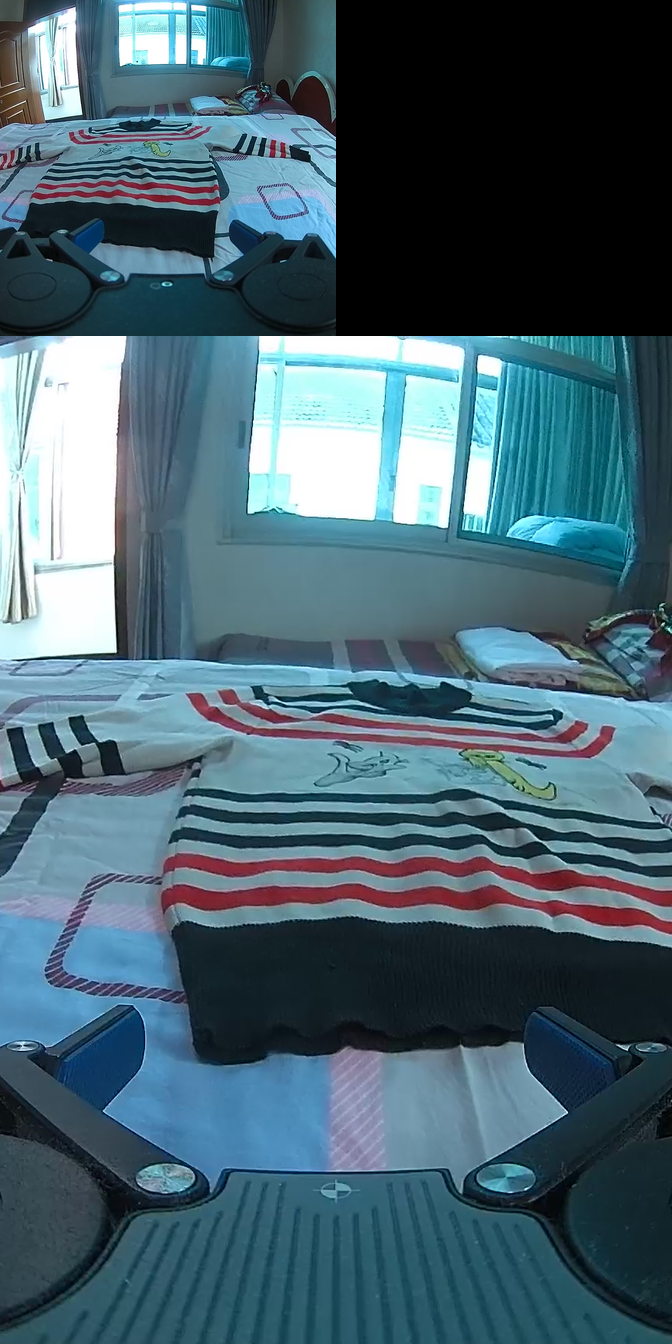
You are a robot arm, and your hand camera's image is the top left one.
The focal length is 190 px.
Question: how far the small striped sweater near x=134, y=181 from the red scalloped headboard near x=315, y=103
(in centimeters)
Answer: Close to 194.1cm.

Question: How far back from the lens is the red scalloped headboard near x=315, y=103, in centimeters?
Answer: 142.1cm.

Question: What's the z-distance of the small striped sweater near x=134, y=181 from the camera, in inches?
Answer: That's 17.4in.

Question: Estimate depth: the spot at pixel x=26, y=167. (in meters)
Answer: 0.520m from the camera.

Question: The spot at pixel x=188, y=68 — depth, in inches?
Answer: It's 81.3in away.

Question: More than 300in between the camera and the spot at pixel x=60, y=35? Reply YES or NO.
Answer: NO

